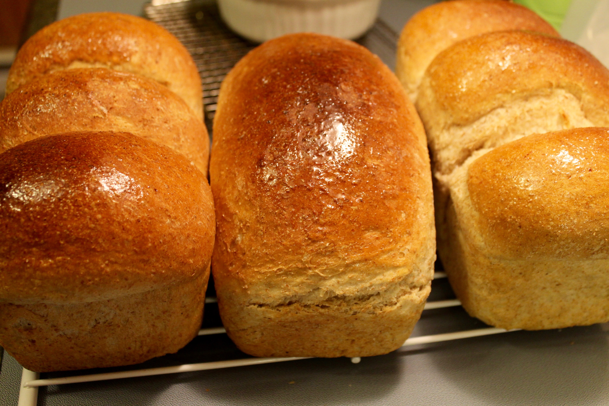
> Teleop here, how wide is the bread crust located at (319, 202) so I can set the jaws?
Approximately 112 mm.
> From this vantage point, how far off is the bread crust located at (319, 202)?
Approximately 290 mm.
